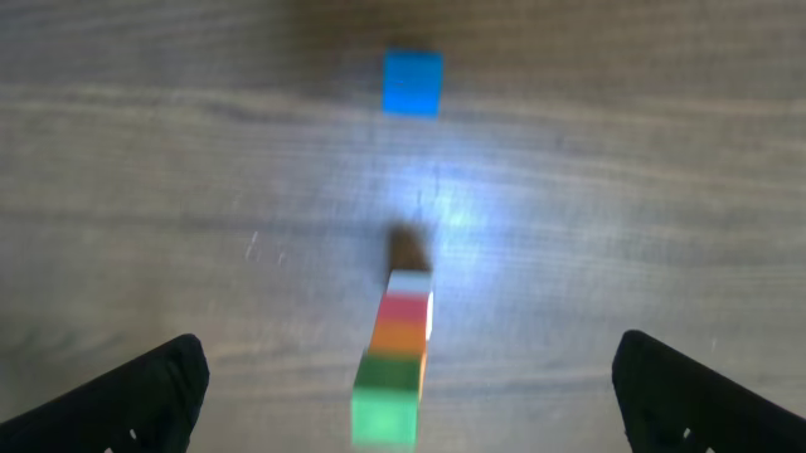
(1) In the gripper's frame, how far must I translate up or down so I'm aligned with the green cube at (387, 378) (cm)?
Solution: 5.9 cm down
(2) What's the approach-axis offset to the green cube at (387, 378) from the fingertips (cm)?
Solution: 4.6 cm
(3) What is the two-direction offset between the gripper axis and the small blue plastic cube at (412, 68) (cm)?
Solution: 0.2 cm to the right; 5.0 cm up
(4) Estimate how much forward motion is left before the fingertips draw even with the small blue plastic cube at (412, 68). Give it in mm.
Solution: 127 mm
